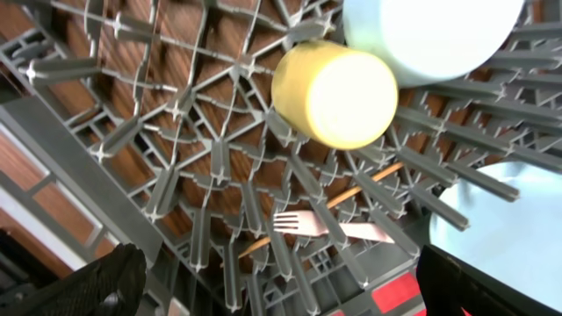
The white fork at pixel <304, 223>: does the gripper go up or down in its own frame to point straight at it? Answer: down
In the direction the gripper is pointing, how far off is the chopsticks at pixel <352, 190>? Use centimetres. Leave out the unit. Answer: 18.3
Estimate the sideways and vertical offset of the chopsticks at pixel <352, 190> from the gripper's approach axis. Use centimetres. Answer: right by 7.5; down by 9.0
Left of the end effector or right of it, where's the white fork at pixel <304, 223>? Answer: right
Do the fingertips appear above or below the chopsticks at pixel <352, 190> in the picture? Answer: below
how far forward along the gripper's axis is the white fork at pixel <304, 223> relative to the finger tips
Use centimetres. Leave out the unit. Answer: 15.8
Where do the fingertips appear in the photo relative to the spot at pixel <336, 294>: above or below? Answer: above
